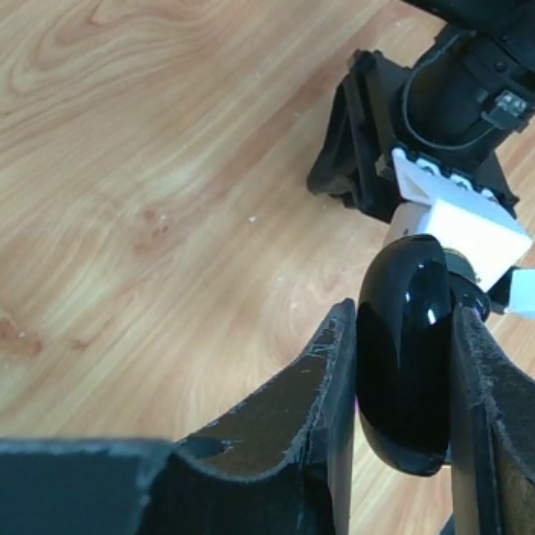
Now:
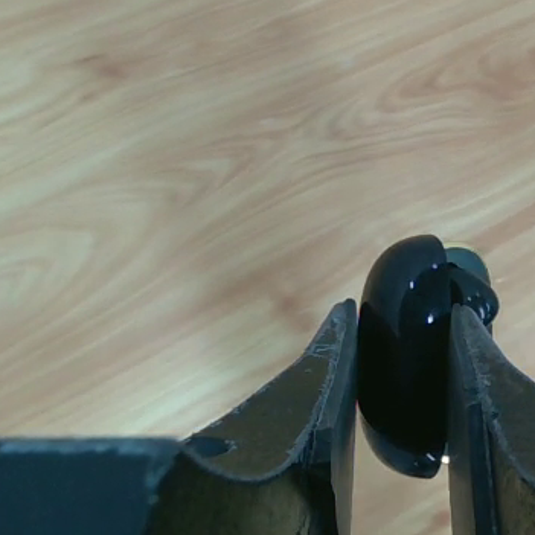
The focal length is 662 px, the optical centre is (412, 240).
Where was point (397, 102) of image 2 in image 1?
[55, 55]
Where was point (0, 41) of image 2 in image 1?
out of view
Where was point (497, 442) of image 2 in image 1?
on the gripper
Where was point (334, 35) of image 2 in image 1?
out of view
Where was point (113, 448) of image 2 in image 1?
on the gripper
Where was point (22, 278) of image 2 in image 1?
out of view
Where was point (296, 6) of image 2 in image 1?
out of view
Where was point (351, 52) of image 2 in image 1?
out of view
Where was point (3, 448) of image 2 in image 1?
on the gripper
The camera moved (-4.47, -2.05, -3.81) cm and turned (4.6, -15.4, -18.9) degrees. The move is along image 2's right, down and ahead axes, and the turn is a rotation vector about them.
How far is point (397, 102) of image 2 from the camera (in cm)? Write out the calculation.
Same point in image 1: (55, 55)
Lens distortion: small
With the camera's turn undone = (55, 55) rotated by (-4.6, 15.4, 18.9) degrees = (322, 57)
Parallax in x = 322 − 397 = -75 px
Pixels from centre = 322 − 412 = -90 px
Depth = (focal length × move right − pixels from centre × move ahead) / parallax = (662 × (-4.47) − (-90) × (-3.81)) / (-75) = (-2959.14 − 342.9) / (-75) = -3302.04 / (-75) = 44.0 cm
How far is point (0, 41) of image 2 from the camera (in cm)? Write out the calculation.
Same point in image 1: out of view, so can't triangulate
Depth ≈ 37.1 cm
